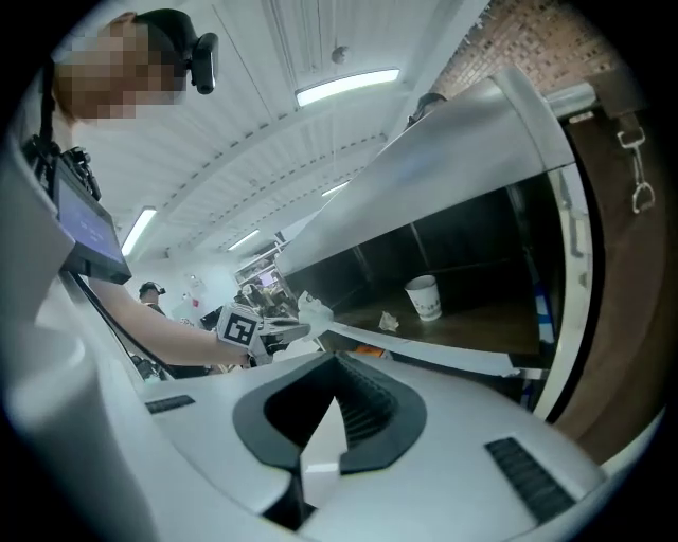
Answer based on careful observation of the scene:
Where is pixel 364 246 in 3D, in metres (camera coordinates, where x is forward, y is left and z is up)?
(0.781, -0.129, 0.117)

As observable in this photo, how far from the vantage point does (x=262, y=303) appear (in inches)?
134.97

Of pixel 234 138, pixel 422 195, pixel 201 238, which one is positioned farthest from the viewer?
pixel 201 238

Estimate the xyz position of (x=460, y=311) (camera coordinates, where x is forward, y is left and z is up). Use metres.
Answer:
(0.296, -0.267, -0.093)

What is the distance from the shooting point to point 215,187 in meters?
2.00

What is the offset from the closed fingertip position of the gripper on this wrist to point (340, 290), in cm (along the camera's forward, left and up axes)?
(63.6, -1.5, -4.5)

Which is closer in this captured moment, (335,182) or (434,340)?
(434,340)

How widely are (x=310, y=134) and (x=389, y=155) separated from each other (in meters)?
2.70

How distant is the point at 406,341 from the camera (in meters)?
0.31

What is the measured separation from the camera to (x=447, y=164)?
102mm

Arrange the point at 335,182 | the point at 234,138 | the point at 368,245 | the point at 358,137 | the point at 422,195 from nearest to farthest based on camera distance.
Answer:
1. the point at 422,195
2. the point at 368,245
3. the point at 234,138
4. the point at 358,137
5. the point at 335,182

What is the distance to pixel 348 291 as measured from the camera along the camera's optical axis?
76.3 cm

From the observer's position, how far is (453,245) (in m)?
0.46

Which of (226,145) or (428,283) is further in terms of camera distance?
(226,145)

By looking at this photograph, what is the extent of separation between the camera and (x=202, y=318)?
2.50 meters

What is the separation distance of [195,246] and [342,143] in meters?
3.87

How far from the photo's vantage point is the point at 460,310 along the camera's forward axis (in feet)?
0.98

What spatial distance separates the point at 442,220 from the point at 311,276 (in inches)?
21.36

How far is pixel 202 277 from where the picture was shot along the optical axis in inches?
119.37

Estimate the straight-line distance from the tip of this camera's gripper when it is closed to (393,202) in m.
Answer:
0.15

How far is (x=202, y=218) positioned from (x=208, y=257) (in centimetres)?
124.9

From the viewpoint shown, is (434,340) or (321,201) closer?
(434,340)

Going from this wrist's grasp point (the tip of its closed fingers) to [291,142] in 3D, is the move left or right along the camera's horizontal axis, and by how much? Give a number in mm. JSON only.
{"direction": "left", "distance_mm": 692}

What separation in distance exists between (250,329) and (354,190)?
11.49 inches

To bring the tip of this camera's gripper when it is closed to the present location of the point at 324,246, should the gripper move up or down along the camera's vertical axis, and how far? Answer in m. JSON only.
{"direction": "up", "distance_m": 0.096}

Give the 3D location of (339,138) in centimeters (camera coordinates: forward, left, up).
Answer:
(230.1, -1.1, 227.7)

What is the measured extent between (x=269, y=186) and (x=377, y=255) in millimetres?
3077
